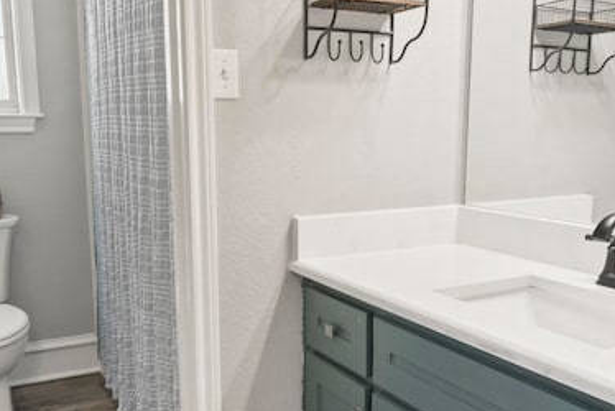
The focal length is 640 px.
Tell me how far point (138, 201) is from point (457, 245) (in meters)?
1.04

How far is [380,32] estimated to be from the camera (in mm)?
1833

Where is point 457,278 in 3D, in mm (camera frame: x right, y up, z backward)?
(368, -180, -1569)

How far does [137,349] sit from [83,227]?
95 cm

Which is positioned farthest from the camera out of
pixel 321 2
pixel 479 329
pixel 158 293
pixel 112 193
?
pixel 112 193

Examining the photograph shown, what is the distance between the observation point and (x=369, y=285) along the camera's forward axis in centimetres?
149

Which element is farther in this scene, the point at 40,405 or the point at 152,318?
the point at 40,405

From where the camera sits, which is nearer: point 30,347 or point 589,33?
point 589,33

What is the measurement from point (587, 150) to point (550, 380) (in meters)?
0.86

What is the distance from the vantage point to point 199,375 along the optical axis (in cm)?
169

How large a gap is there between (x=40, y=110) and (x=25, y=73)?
0.17 metres

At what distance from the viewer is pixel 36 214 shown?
2.91 meters

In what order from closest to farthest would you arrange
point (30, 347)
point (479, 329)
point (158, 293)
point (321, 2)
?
point (479, 329)
point (321, 2)
point (158, 293)
point (30, 347)

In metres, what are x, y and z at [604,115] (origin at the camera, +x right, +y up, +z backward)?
(0.76, 0.23, -1.67)

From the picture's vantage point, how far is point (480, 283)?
1.54m

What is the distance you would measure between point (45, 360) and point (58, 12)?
1585 mm

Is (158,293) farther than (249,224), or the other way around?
(158,293)

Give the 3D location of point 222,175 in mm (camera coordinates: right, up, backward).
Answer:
(-218, 77, -1657)

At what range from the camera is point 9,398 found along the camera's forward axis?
7.88 feet

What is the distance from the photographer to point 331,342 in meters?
1.66

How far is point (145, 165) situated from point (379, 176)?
75cm

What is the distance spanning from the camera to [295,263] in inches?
68.4

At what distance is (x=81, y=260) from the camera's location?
3.03m
